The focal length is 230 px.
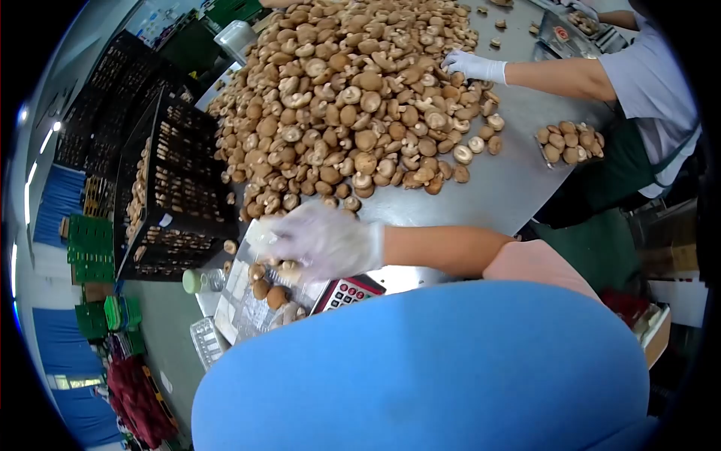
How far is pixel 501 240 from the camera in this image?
0.30m

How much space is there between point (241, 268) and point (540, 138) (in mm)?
723

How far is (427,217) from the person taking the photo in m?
0.46

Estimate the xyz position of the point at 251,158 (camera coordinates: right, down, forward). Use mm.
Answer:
(-285, -181, 528)

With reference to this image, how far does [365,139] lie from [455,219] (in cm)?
24.1

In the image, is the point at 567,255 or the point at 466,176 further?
the point at 567,255

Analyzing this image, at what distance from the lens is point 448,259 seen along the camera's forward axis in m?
0.29

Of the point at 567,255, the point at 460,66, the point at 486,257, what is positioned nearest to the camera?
the point at 486,257

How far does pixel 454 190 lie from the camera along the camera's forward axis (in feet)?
1.47

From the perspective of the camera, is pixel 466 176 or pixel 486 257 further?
pixel 466 176

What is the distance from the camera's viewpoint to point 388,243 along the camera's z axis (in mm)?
301

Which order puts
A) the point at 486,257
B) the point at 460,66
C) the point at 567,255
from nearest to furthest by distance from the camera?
the point at 486,257 → the point at 460,66 → the point at 567,255

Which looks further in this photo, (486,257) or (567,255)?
(567,255)

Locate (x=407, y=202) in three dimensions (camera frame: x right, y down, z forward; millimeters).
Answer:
(95, -54, 472)

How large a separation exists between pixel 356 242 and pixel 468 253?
0.15 m

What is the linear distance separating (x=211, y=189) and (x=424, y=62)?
656mm

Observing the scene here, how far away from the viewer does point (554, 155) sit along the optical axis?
359mm

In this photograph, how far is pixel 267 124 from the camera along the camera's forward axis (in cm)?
44.7

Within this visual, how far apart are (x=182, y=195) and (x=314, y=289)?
411mm

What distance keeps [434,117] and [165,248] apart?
716 mm

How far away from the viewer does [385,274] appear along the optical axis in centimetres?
51.4

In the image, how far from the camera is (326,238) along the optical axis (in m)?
0.28

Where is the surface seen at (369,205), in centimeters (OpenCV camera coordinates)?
(1.7, -4.9, 49.8)
